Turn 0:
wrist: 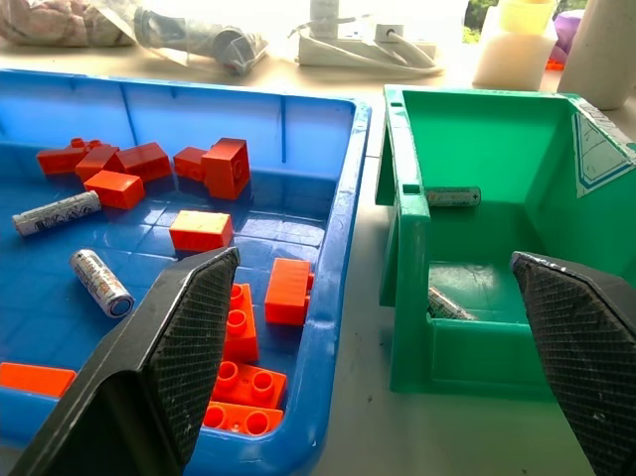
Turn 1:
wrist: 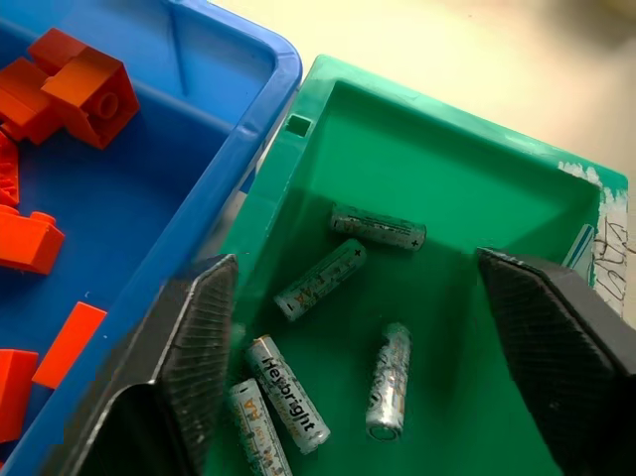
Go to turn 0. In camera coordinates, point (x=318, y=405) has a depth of 0.118m.
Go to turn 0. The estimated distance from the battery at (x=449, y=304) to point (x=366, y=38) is 0.513m.
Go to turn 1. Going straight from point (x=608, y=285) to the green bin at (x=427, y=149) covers 0.079m.
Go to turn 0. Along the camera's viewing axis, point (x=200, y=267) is 0.081m out.
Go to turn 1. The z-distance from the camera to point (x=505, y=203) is 0.164m.
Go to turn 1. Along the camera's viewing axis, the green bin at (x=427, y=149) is 0.157m out.
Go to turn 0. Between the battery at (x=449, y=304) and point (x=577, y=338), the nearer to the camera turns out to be point (x=577, y=338).
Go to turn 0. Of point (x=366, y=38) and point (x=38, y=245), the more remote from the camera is point (x=366, y=38).
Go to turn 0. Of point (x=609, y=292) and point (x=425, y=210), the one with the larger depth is point (x=425, y=210).
